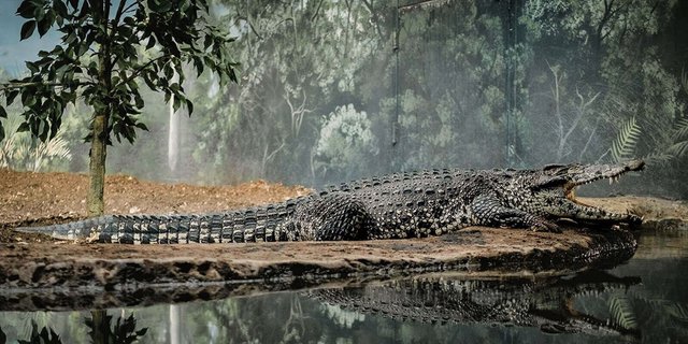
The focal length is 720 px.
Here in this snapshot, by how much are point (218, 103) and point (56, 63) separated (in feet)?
13.0

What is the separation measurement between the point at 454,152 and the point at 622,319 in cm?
507

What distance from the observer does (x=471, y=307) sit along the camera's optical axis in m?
2.44

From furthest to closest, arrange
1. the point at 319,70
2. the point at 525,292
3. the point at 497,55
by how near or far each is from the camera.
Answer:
the point at 319,70
the point at 497,55
the point at 525,292

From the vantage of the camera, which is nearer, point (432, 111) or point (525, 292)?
point (525, 292)

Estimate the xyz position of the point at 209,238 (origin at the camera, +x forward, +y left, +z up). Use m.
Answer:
(4.60, 0.86, -0.42)

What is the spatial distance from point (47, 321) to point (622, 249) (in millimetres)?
3642

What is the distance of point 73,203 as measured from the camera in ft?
23.5

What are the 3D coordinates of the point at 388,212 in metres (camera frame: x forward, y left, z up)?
(4.98, -0.31, -0.28)

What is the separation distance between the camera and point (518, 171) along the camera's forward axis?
5348 millimetres

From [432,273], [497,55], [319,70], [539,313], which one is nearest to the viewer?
[539,313]

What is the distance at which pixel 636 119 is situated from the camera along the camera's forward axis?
6.47 meters

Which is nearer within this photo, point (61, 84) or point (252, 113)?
point (61, 84)

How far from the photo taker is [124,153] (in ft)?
29.3

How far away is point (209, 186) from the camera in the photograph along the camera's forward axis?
895 cm

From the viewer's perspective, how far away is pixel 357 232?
15.8 feet

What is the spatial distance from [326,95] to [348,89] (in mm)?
312

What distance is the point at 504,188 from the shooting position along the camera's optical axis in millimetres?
5180

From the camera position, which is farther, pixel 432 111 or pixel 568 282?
pixel 432 111

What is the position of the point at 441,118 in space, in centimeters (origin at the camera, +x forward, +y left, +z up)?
(736, -99, 54)

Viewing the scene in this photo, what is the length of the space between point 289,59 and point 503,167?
10.0 feet

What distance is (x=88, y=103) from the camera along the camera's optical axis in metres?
5.34

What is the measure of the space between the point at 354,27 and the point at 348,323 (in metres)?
6.22
